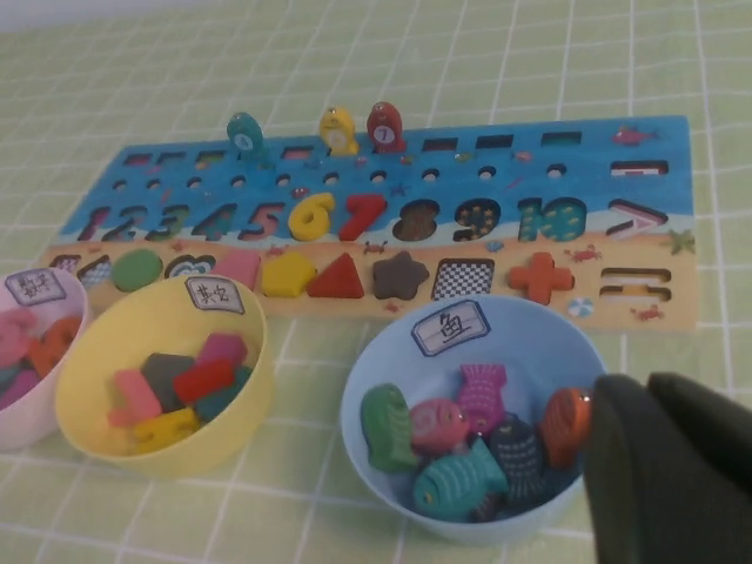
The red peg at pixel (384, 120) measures 0.024 m across.
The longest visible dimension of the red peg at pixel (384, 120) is 0.037 m.
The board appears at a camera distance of 0.441 m.
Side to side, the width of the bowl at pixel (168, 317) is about 0.118 m.
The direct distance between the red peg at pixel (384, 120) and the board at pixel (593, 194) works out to 0.157 m.
